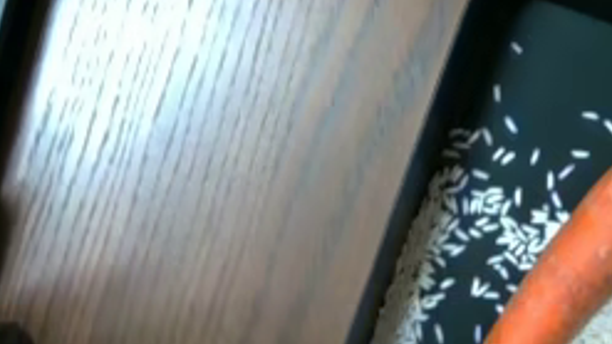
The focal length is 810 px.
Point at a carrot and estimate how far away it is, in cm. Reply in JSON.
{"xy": [603, 246], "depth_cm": 28.1}
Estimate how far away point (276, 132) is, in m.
0.313
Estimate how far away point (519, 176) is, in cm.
30.5
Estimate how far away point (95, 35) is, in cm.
31.4
